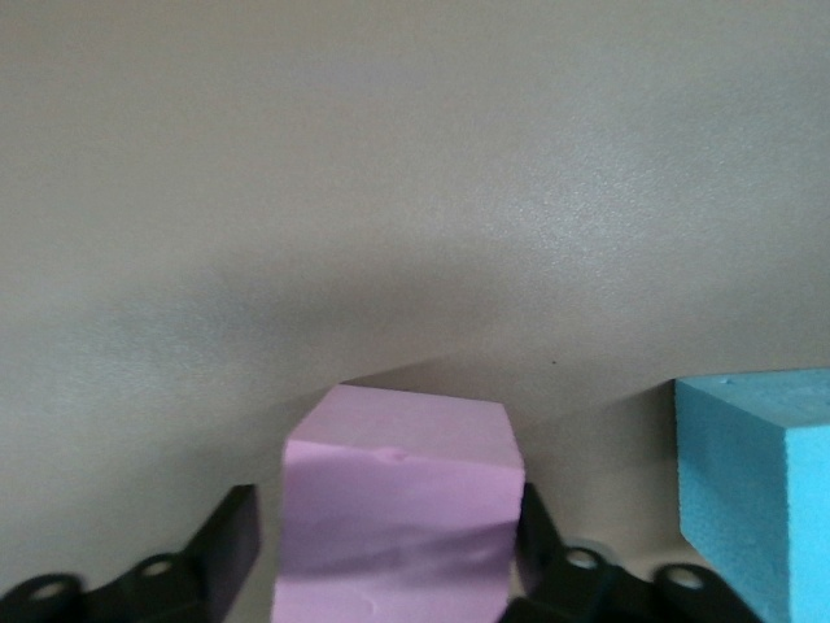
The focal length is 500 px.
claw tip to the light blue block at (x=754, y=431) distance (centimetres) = 10.9
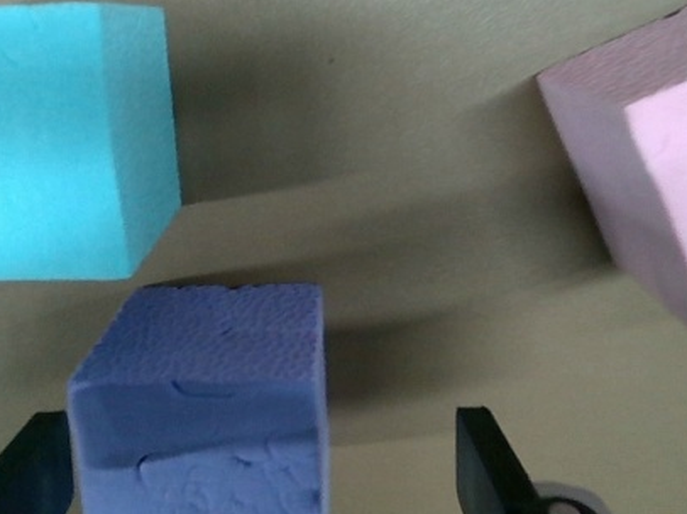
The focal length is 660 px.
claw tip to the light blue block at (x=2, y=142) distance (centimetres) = 9.0
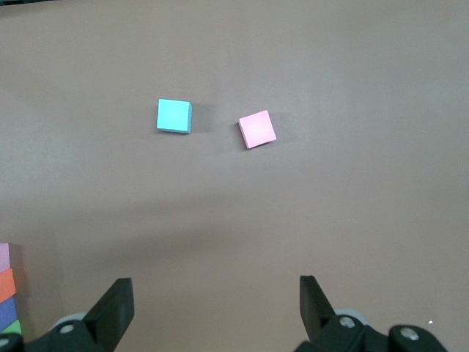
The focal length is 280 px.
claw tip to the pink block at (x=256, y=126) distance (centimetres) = 44.2
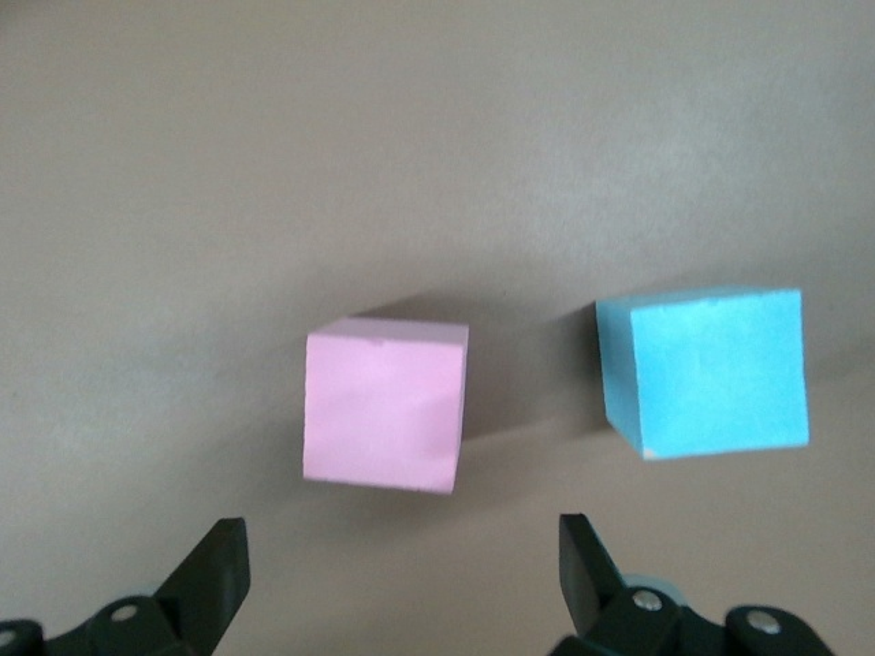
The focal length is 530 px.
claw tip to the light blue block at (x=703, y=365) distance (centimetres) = 12.2
